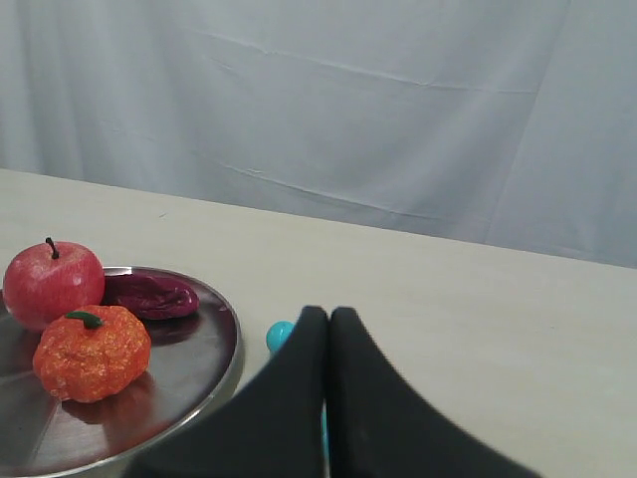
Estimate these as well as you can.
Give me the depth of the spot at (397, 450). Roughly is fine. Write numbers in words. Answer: sixty millimetres
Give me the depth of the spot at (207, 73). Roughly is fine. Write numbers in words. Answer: one thousand fifty-four millimetres
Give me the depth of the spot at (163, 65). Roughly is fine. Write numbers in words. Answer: one thousand fifty-nine millimetres
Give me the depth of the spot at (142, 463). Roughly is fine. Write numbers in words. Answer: fifty-three millimetres
